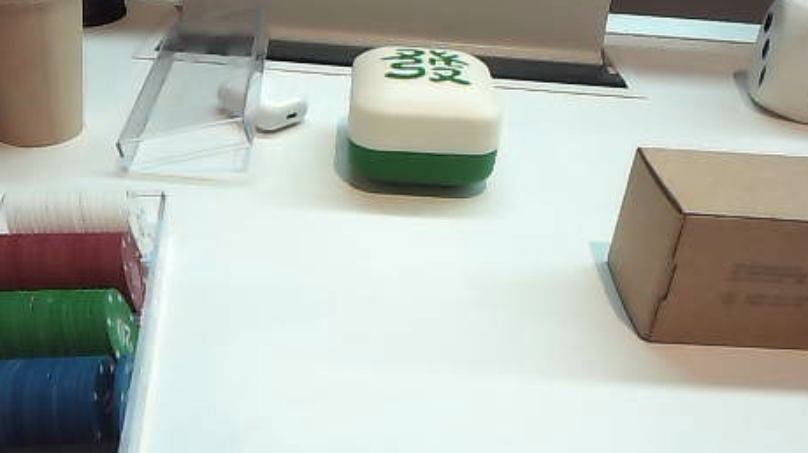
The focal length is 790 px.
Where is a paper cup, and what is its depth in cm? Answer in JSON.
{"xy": [18, 7], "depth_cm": 42.8}
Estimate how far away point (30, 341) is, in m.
0.284
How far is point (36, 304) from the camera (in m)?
0.290
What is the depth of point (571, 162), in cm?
51.1
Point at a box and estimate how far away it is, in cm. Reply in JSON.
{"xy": [736, 248], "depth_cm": 33.6}
